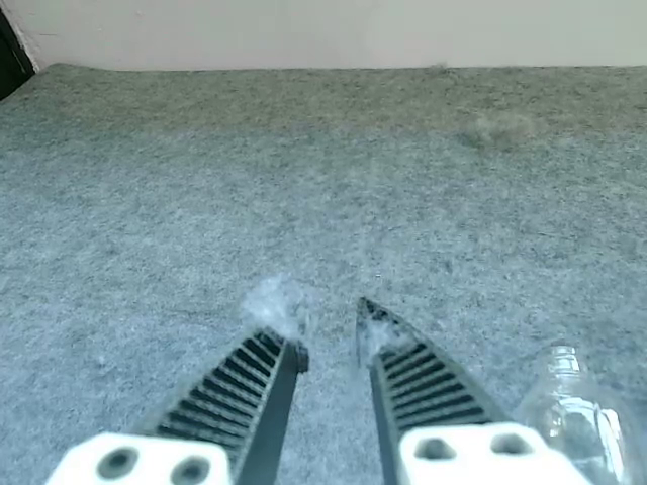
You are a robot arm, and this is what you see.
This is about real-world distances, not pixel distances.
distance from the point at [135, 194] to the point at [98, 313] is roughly 4.3 inches
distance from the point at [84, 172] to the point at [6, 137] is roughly 5.0 inches
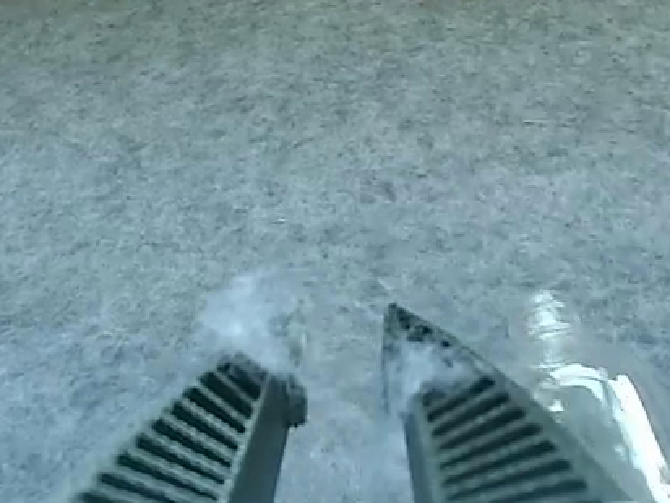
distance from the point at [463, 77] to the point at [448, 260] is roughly 3.6 inches
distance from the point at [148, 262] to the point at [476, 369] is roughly 6.4 inches
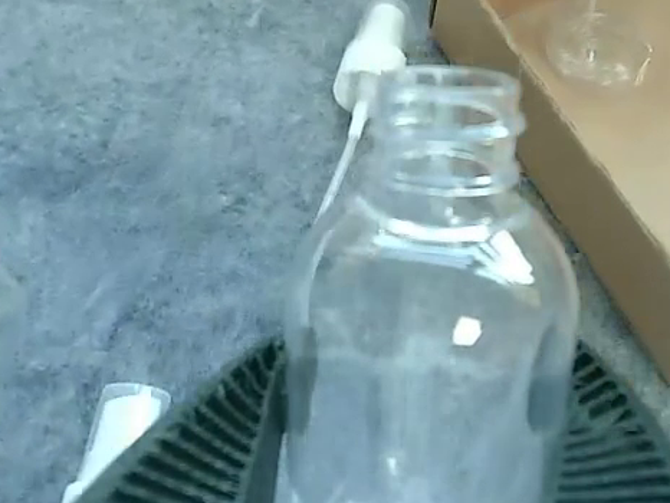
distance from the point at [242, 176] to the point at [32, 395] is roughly 3.4 inches
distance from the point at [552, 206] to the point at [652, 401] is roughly 2.5 inches
